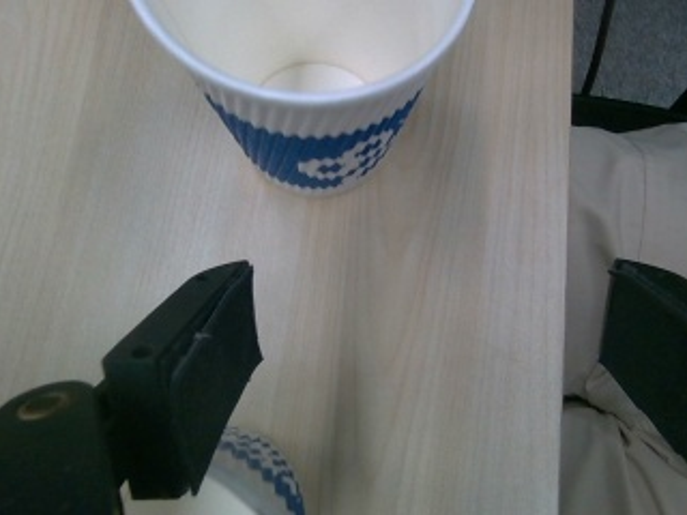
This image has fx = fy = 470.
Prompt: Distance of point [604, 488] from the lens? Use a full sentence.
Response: Relative to the camera, point [604, 488] sits at a depth of 25.0 cm.

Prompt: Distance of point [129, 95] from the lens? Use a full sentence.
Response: Relative to the camera, point [129, 95] sits at a depth of 19.1 cm.

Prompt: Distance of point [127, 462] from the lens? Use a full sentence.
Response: Relative to the camera, point [127, 462] sits at a depth of 6.7 cm.

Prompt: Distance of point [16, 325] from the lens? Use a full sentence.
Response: Relative to the camera, point [16, 325] sits at a depth of 17.2 cm.

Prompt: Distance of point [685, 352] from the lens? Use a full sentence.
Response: Relative to the camera, point [685, 352] sits at a depth of 6.7 cm.

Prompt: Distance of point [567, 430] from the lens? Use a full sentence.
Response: Relative to the camera, point [567, 430] sits at a depth of 27.1 cm.

